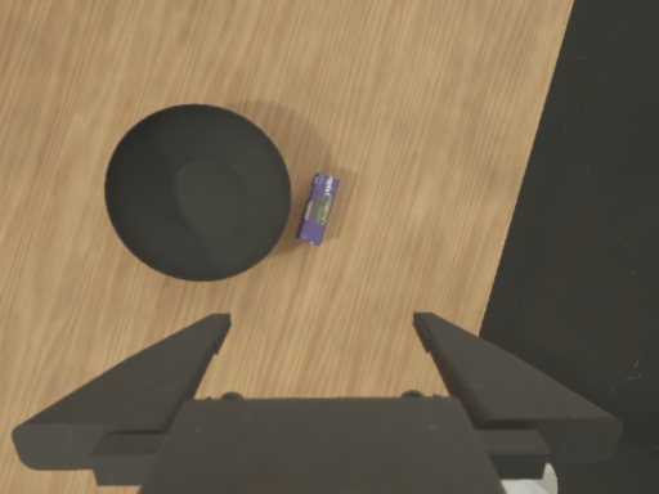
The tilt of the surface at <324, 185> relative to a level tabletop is 0°.
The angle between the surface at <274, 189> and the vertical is 43°.
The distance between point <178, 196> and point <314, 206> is 116 millimeters.
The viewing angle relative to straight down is 13°.
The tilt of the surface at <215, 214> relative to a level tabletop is 0°.
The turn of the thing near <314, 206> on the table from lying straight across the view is 73°.
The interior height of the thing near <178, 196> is 38 millimeters.
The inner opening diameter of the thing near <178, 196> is 132 millimeters.
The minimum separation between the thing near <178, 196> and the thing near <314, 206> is 19 millimeters.
